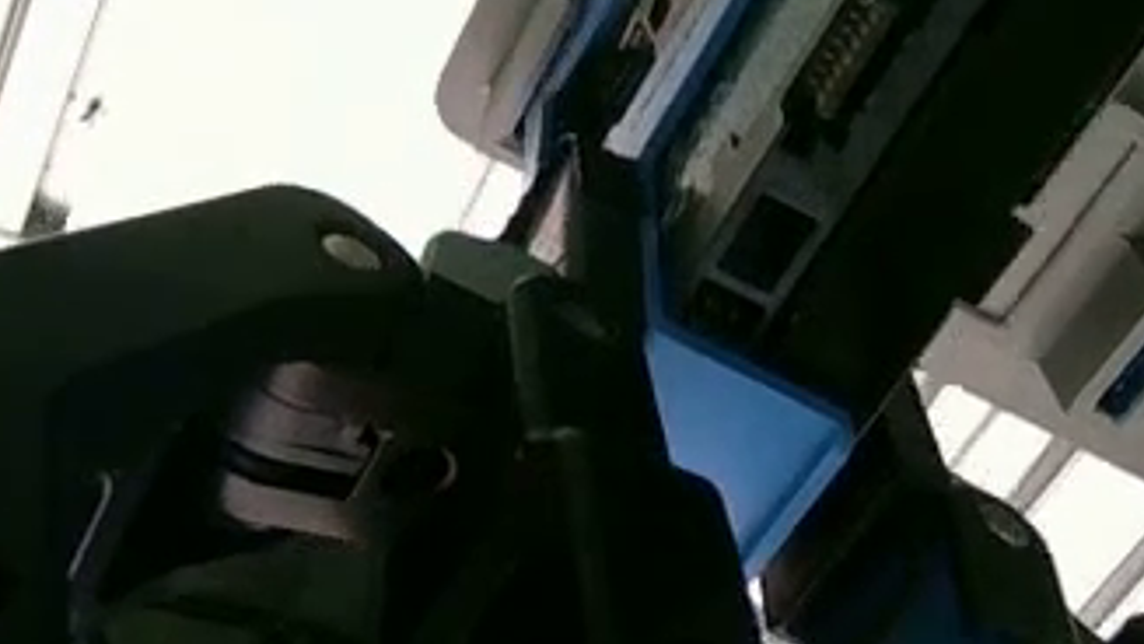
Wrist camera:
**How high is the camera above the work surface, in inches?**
11.3

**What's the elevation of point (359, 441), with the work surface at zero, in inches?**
7.7

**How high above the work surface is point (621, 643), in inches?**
8.9

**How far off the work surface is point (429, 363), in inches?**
7.5

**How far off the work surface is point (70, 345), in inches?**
8.4

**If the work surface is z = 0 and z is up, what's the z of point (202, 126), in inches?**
0.0

